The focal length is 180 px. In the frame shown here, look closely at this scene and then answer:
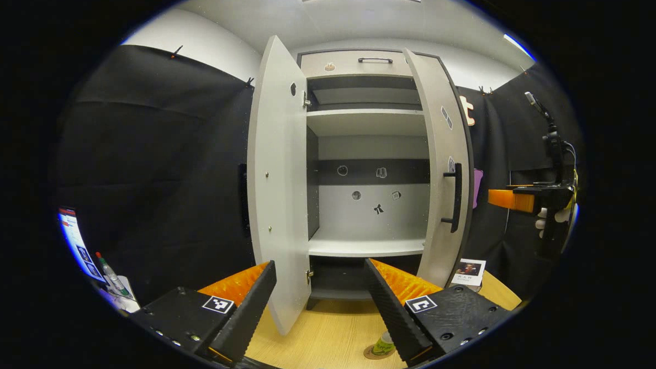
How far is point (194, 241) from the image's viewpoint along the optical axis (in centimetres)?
68.0

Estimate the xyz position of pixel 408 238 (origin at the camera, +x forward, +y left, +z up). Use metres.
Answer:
(0.577, -0.298, -0.224)

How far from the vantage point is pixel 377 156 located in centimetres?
72.1

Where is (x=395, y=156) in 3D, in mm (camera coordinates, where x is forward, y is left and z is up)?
(711, -291, 135)

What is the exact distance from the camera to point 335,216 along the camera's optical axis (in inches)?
29.84

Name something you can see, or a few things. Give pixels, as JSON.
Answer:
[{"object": "small booklet", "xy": [467, 271]}, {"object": "coaster", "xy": [375, 353]}, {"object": "wooden table", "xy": [327, 332]}]

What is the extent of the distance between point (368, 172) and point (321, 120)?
0.327 m

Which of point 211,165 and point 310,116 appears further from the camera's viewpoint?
point 211,165

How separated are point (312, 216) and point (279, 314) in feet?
1.321

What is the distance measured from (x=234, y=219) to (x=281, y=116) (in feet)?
2.990

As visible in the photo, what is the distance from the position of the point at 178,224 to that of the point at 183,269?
11.23 inches

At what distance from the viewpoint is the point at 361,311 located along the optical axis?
0.525 metres

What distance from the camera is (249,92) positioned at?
1037 millimetres

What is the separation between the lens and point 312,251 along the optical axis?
495 millimetres

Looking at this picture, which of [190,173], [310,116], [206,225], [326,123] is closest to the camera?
[310,116]

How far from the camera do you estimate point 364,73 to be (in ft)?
1.467

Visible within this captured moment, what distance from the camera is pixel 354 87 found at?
0.540 m
